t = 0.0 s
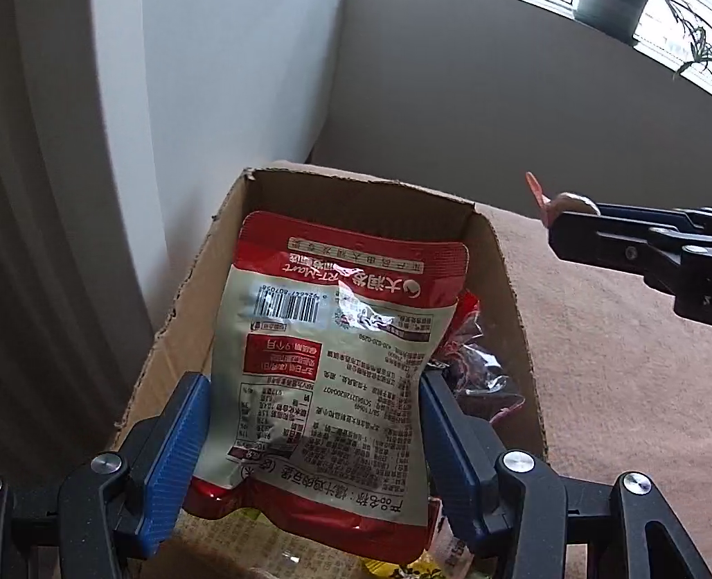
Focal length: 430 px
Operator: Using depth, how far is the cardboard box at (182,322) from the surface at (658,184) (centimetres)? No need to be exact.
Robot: About 97 centimetres apart.
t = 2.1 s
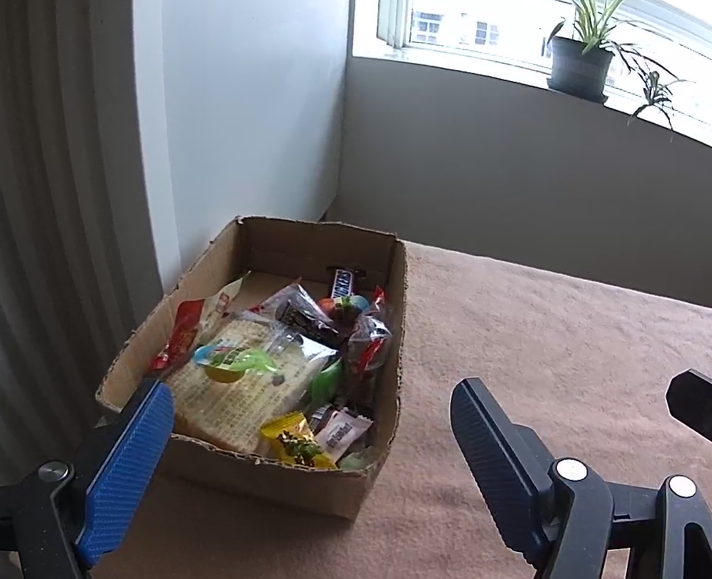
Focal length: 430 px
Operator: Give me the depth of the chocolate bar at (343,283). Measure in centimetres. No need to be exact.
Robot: About 39 centimetres.
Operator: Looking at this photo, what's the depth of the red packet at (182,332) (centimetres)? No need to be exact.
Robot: It's roughly 25 centimetres from the lens.
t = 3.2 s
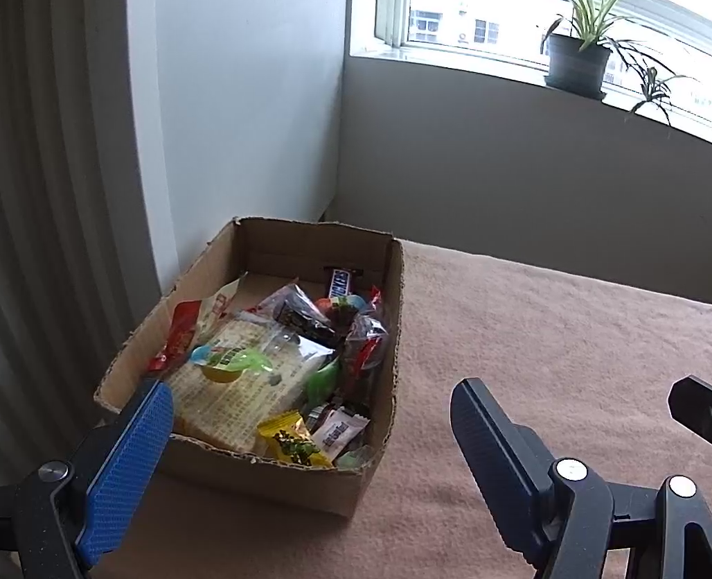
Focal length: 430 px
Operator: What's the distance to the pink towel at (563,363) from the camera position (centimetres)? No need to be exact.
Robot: Somewhere near 36 centimetres.
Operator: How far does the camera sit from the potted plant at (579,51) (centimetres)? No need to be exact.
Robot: 67 centimetres.
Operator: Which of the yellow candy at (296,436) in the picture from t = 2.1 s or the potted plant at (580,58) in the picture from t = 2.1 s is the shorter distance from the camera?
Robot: I'd say the yellow candy.
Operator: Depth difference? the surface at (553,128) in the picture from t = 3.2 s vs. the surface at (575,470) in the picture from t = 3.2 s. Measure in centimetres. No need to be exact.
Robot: The surface at (553,128) in the picture from t = 3.2 s is farther by 69 centimetres.
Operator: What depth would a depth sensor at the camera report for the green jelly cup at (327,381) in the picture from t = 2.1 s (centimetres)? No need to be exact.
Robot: 27 centimetres from the camera.
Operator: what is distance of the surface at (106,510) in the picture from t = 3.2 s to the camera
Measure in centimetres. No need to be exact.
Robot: 6 centimetres or so.
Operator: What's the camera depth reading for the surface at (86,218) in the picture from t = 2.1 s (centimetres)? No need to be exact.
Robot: The depth is 30 centimetres.
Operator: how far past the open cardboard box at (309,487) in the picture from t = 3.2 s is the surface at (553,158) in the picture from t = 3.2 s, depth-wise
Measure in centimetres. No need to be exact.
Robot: That's about 60 centimetres.
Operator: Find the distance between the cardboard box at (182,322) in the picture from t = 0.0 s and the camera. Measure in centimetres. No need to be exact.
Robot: It's about 18 centimetres away.
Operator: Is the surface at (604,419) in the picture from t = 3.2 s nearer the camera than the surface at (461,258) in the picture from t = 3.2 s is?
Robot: Yes.
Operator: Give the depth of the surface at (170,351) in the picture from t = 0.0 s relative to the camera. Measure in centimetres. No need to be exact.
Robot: 17 centimetres.
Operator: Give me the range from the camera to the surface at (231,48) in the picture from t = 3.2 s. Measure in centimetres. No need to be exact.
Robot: 36 centimetres from the camera.
